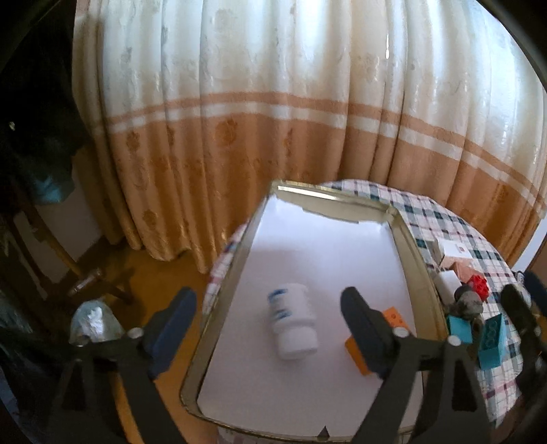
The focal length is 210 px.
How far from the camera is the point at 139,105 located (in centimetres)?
52.2

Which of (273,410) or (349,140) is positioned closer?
(273,410)

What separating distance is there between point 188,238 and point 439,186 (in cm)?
86.1

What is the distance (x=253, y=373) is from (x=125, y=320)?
0.900 meters

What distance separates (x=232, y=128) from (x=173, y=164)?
23.3 cm

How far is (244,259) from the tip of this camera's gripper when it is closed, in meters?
0.086

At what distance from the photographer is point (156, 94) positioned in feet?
1.701

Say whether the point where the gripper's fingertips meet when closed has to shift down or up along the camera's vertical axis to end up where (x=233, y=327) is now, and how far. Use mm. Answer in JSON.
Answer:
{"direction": "down", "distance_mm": 45}

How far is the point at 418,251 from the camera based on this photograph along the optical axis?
194 mm

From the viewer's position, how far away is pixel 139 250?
1024 mm

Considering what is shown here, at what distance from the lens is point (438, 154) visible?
355 mm

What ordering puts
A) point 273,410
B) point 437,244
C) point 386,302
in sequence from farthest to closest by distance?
point 437,244, point 386,302, point 273,410

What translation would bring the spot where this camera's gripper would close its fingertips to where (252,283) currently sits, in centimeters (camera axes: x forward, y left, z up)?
(7.1, 1.5, -1.4)

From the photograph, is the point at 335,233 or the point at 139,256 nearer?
the point at 335,233

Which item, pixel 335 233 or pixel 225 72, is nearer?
pixel 335 233

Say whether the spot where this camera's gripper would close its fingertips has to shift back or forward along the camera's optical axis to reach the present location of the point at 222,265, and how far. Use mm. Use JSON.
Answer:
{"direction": "forward", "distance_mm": 102}

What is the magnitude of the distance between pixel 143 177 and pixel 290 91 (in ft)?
2.023

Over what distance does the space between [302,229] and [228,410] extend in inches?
8.83

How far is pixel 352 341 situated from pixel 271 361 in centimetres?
6.8

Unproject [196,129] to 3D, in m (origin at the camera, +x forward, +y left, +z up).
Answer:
(0.544, 0.211, 0.313)

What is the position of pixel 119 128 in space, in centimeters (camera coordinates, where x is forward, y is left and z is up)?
(55.8, 54.6, 39.2)

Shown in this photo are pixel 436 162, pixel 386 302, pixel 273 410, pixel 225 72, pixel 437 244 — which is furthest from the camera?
pixel 225 72

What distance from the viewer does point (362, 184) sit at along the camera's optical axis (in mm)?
411

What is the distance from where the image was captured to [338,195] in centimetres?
29.1

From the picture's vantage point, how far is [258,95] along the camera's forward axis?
1.584 feet

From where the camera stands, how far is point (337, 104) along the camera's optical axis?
384mm

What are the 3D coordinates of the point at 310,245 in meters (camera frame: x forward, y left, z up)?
(0.254, -0.053, -0.015)
